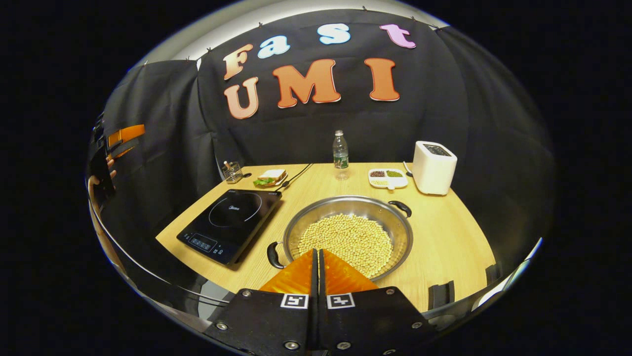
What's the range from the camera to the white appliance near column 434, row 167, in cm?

39

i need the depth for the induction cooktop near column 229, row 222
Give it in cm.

37

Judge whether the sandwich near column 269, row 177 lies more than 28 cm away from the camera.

yes

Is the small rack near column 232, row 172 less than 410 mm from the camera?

no

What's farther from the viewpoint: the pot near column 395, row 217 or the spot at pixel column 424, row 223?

spot at pixel column 424, row 223

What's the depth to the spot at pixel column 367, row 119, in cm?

69

